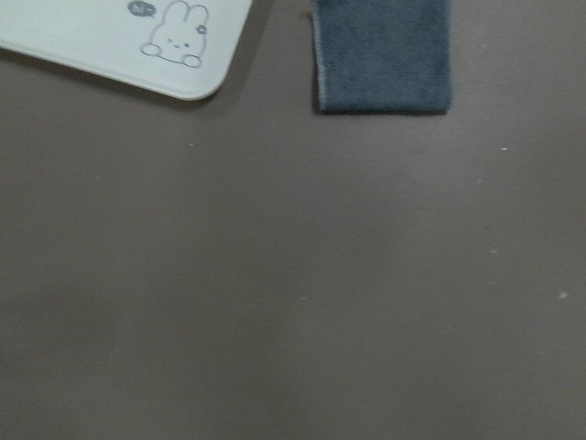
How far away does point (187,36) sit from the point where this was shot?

40.4 centimeters

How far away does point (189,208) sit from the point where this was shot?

38.2 centimeters

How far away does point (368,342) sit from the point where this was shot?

36.3 centimeters

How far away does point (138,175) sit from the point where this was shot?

38.7 centimeters

